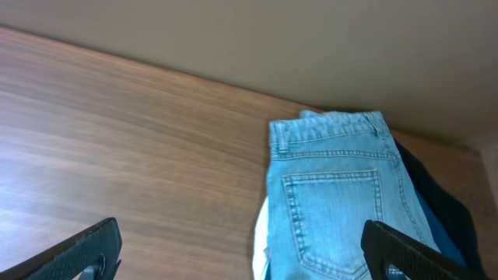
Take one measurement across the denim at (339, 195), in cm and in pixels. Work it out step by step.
Actual size ≈ 21.1 cm
Edges: (268, 198), (415, 193)
Apparent size = √((415 - 268)² + (198 - 193)²) = 147 px
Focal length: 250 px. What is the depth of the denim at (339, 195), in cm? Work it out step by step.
Depth = focal length × actual size / apparent size = 250 × 21.1 / 147 = 35.9 cm
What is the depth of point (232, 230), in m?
0.320
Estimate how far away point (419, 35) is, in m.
0.280
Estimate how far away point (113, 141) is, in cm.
32.7
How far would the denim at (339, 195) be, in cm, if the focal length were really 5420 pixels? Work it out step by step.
Depth = focal length × actual size / apparent size = 5420 × 21.1 / 147 = 778.0 cm
